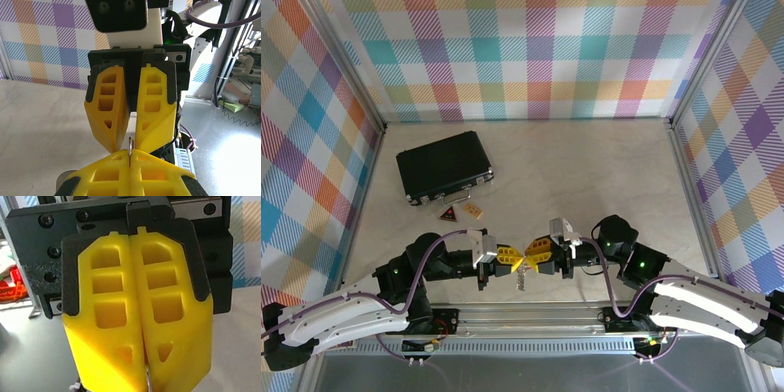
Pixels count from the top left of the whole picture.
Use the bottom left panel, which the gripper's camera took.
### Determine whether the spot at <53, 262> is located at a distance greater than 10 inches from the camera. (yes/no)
no

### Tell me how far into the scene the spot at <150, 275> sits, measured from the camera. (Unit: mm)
115

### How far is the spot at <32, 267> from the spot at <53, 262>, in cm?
1.0

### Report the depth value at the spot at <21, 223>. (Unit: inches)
5.6

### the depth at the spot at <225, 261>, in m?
0.163

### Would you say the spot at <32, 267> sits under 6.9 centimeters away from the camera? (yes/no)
no

